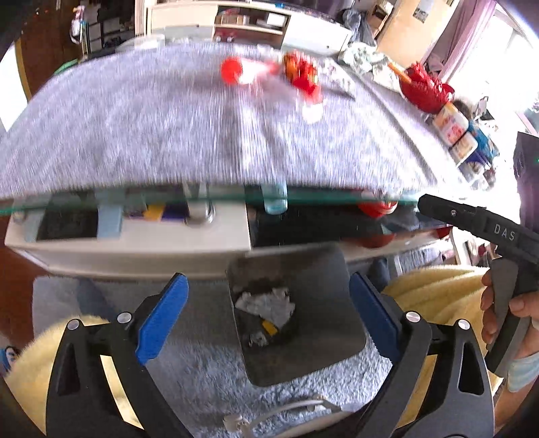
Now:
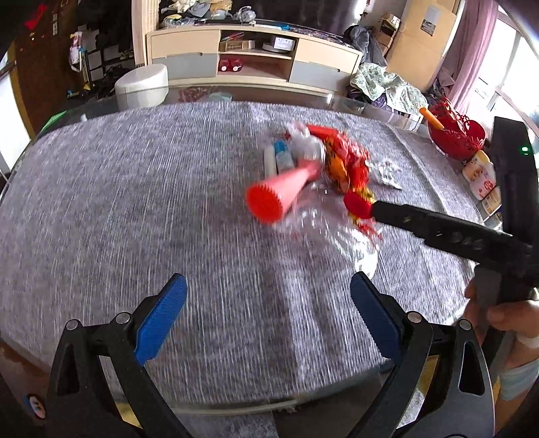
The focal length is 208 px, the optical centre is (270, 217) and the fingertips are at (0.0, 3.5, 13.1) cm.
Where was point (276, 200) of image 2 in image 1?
[239, 63]
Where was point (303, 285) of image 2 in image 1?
[255, 116]
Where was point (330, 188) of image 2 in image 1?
[286, 81]
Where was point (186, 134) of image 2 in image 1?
[183, 57]
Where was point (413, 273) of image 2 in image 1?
[360, 142]
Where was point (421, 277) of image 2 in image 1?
[369, 147]
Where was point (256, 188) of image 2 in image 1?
[228, 60]
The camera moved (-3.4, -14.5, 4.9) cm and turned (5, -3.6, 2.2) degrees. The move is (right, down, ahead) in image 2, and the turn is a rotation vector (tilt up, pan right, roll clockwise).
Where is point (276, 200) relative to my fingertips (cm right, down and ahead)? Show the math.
Same point in image 1: (239, 63)
Lens distortion: too large to triangulate
Depth ≈ 15.9 cm
Right of the camera = (x − centre x) × depth / focal length = (276 − 270) × 15.9 / 208 = 0.5 cm
Down from the camera = (y − centre y) × depth / focal length = (200 − 217) × 15.9 / 208 = -1.3 cm
From the fingertips = (right, down, depth) − fingertips = (0.5, -1.3, 15.9) − (0.0, 3.5, 13.1) = (0.5, -4.8, 2.8) cm
Is that point where the fingertips would close? no
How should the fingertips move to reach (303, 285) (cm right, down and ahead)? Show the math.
Same point in image 1: (255, 116)
Lens distortion: too large to triangulate
Depth ≈ 16.6 cm
Right of the camera ≈ 2.8 cm
Down from the camera ≈ 5.7 cm
From the fingertips = (right, down, depth) − fingertips = (2.8, 5.7, 16.6) − (0.0, 3.5, 13.1) = (2.8, 2.2, 3.5) cm
Is that point where the fingertips would close? no
